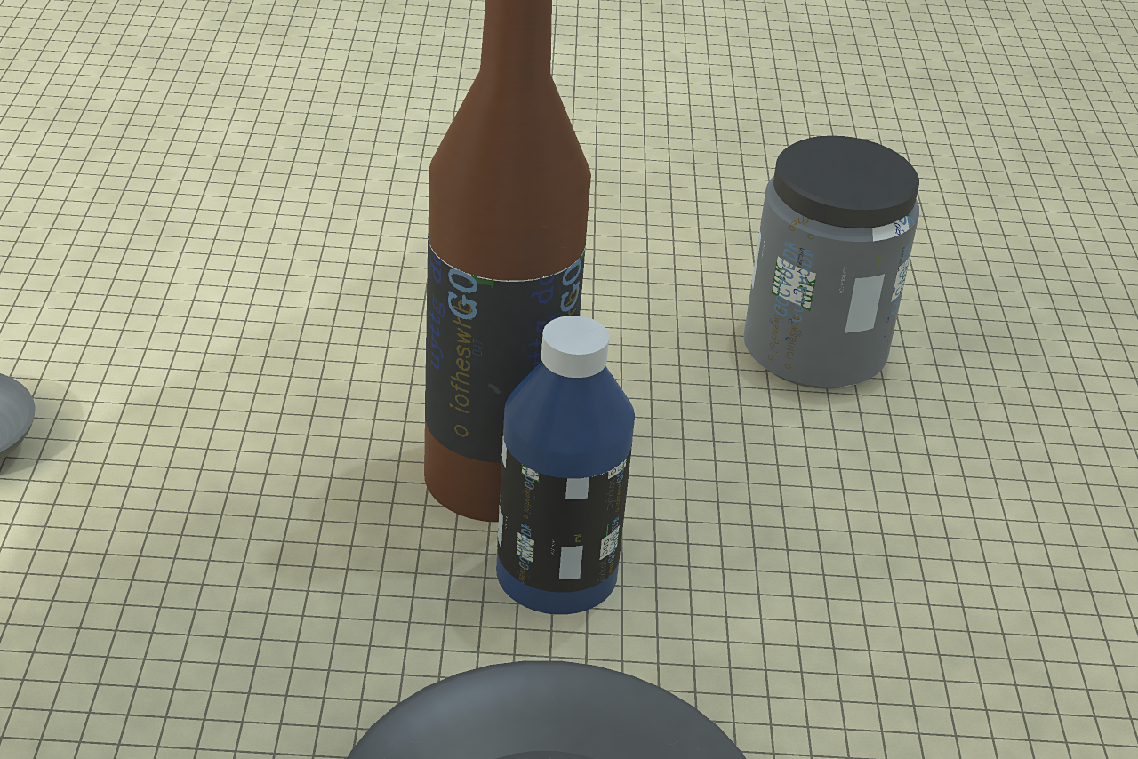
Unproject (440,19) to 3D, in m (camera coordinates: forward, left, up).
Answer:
(1.355, 0.101, 0.282)

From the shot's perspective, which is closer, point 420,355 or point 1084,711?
point 1084,711

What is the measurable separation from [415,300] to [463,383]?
0.214 metres

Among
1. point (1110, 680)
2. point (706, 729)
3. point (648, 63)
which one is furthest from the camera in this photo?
point (648, 63)

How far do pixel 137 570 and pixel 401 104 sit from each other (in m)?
0.500

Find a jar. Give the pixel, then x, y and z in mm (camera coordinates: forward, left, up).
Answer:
[831,260], at (941, -143, 65)

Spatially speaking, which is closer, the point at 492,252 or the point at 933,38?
the point at 492,252

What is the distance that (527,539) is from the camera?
32.13 inches

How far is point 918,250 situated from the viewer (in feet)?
3.701

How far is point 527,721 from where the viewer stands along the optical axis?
77.2 cm

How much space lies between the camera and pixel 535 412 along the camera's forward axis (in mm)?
782

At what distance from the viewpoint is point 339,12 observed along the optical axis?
1354mm

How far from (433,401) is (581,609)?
128mm

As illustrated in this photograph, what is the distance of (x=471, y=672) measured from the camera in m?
0.780

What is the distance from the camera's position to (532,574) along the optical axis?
2.714ft

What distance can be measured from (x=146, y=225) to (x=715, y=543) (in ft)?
1.441

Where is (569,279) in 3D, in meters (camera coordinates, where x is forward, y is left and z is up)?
(0.818, 0.000, 0.047)

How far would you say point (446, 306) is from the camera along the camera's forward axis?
2.698 feet
